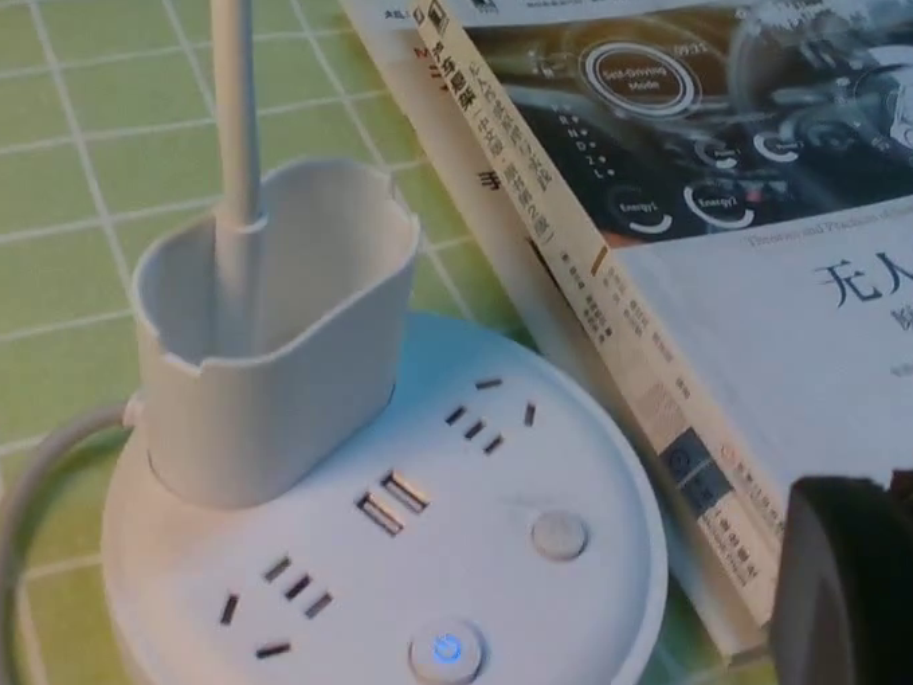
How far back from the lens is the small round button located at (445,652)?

265 mm

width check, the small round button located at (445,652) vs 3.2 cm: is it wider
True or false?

False

